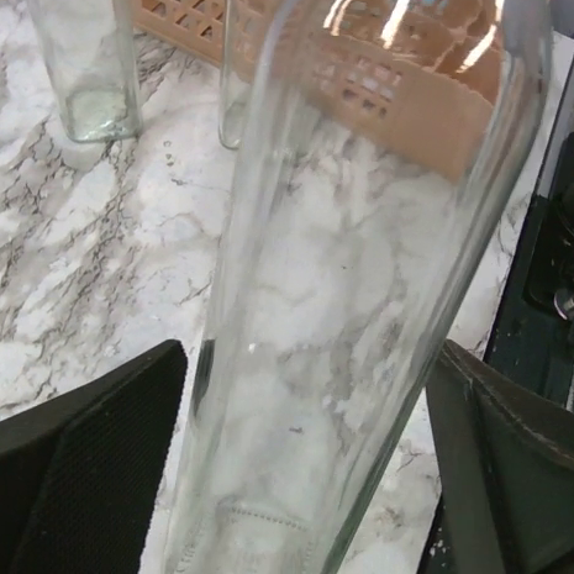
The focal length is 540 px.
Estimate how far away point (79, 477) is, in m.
0.080
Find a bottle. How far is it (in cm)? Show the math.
Location: (78, 9)
Endpoints: (46, 65), (133, 50)
Apparent size = √((133 - 46)² + (65 - 50)²) = 88 px
Real size ≈ 5.3 cm
Depth = focal length × real size / apparent size = 540 × 5.3 / 88 = 32.5 cm
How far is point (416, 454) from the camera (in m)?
0.328
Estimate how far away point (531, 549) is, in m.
0.070
